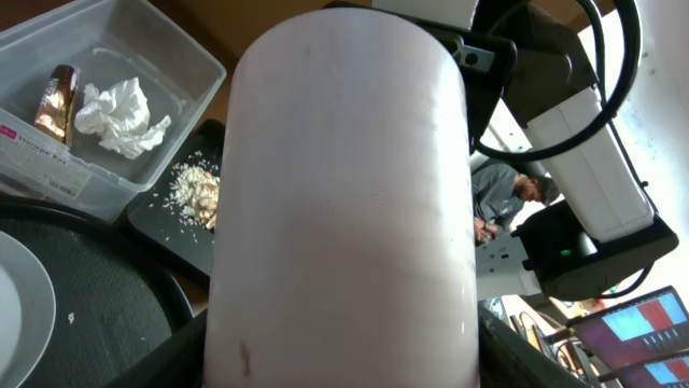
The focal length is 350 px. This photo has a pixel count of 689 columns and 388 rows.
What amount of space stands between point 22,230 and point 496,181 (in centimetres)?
271.4

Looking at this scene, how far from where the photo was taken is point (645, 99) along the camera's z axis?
2.253 m

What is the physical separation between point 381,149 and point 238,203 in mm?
33

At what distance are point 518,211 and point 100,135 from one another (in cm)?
280.1

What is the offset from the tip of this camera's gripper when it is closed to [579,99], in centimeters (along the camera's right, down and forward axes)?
(17.5, -10.4, 16.1)

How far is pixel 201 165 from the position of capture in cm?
58.1

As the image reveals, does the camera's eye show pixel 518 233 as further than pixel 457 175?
Yes

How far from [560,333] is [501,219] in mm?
1417

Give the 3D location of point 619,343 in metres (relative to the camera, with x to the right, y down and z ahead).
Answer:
(1.074, 0.581, 1.354)

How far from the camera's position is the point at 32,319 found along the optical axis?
0.319 metres

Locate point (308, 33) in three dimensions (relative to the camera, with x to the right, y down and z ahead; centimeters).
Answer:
(-0.8, -3.6, 7.8)

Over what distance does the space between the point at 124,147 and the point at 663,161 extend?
3230mm

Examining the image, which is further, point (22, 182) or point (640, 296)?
point (640, 296)

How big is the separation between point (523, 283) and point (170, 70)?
2.057 ft

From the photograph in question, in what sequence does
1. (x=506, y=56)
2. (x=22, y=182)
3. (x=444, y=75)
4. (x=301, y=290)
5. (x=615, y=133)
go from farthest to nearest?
(x=22, y=182)
(x=615, y=133)
(x=506, y=56)
(x=444, y=75)
(x=301, y=290)

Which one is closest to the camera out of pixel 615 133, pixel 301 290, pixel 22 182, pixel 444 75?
pixel 301 290

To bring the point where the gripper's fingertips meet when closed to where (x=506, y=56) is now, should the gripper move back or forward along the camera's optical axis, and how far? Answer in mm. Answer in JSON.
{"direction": "forward", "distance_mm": 74}

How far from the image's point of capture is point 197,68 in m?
0.591

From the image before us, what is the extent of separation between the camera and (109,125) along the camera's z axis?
0.438m

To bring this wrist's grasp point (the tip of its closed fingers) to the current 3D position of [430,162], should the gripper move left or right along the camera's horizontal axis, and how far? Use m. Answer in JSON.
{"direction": "right", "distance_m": 0.019}

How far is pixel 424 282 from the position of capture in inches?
2.63

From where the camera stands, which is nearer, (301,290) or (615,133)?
(301,290)

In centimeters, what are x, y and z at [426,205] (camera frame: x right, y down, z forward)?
(1.7, 0.2, 7.1)

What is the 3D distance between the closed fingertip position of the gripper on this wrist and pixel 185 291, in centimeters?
42.1

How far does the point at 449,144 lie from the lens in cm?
8.0

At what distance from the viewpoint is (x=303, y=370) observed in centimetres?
6.1

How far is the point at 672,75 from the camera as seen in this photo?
215.7cm
